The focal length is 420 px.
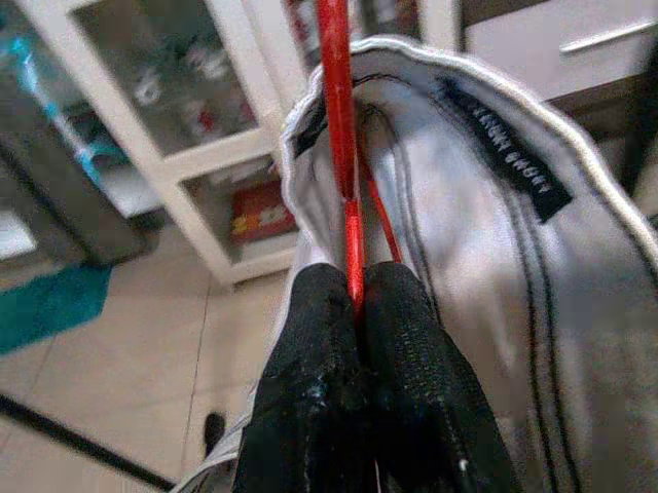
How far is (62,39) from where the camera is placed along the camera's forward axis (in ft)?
2.41

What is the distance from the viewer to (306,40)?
0.80 meters

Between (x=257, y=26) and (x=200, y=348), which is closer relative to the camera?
(x=257, y=26)

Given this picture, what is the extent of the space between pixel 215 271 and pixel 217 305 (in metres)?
0.11

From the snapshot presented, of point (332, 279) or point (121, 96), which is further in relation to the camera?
point (121, 96)

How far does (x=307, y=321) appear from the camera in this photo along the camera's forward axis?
2.79 inches

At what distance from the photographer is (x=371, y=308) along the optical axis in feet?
0.25

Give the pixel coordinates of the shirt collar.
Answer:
(494, 114)

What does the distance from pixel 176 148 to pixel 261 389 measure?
92.5 centimetres

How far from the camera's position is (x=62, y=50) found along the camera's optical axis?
74.5cm

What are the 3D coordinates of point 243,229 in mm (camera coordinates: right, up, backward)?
(-229, 35, -1104)

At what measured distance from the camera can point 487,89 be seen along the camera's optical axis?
0.291ft

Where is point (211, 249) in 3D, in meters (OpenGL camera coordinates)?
(-0.287, -0.015, -1.011)

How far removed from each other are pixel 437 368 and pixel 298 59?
806mm

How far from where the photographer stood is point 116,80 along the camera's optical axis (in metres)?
0.81

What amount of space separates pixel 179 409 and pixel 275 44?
0.81 meters

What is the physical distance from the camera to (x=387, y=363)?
0.07m
